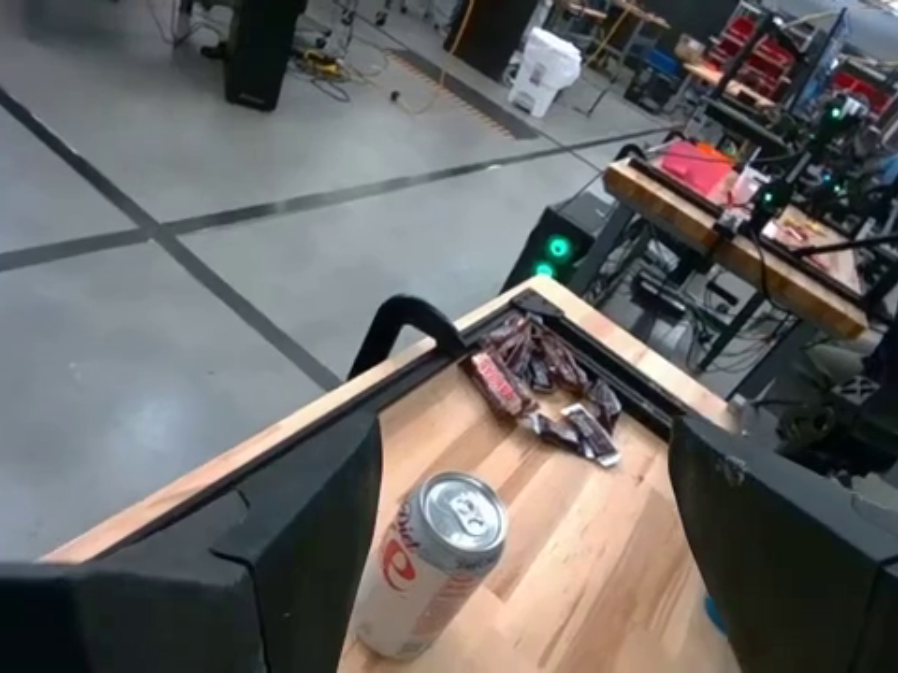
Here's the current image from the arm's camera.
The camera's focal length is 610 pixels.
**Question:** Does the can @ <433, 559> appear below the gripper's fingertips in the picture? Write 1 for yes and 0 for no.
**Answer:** 1.

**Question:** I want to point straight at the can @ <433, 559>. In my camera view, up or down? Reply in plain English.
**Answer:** For the jaws to point directly at the can @ <433, 559>, the camera frame direction is down.

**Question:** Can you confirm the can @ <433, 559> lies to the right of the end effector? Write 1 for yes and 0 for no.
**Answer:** 0

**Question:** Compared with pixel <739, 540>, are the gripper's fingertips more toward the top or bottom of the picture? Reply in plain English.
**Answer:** The gripper's fingertips are closer to the top edge than pixel <739, 540>.

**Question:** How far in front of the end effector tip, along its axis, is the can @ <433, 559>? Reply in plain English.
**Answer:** The gripper's remaining advance to be level with the can @ <433, 559> is 17.2 centimetres.

